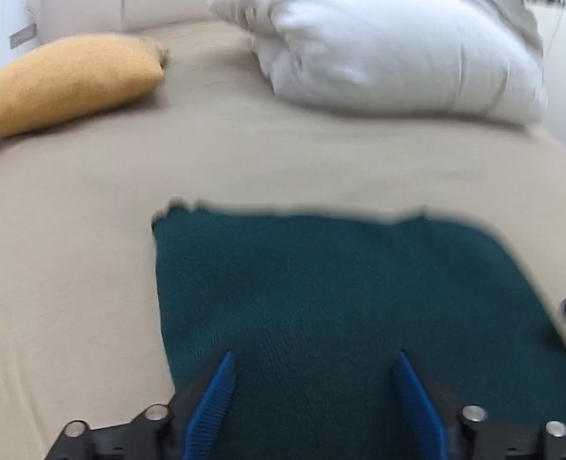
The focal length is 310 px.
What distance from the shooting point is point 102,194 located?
0.244 meters

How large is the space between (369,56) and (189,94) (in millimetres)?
284

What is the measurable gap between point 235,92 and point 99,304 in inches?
15.45

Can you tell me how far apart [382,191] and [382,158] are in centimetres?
6.5

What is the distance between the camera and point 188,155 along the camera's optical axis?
29.6 centimetres

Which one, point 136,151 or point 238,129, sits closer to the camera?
point 136,151

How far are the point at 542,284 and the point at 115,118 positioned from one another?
555 millimetres

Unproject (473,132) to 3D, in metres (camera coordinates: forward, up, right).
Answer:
(0.417, 0.174, 0.309)

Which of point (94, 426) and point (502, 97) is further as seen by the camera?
point (502, 97)

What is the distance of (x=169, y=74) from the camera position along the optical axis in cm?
54.1

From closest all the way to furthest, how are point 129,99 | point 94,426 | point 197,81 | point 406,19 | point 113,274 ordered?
1. point 94,426
2. point 113,274
3. point 406,19
4. point 129,99
5. point 197,81

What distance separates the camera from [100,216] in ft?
0.732

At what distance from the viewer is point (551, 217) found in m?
0.288

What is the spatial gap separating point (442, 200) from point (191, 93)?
401 millimetres

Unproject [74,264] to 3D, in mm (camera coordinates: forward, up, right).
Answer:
(186, -20, -156)

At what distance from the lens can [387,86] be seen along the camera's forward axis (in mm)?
336

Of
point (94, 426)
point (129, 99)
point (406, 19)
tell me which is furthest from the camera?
point (129, 99)

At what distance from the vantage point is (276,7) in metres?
0.333

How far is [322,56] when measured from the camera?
31.5 cm

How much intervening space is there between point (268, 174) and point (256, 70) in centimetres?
41.6

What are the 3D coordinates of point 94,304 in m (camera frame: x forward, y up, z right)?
(0.165, -0.043, -0.124)

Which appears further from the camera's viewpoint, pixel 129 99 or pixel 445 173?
pixel 129 99

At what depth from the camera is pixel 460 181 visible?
0.303 metres
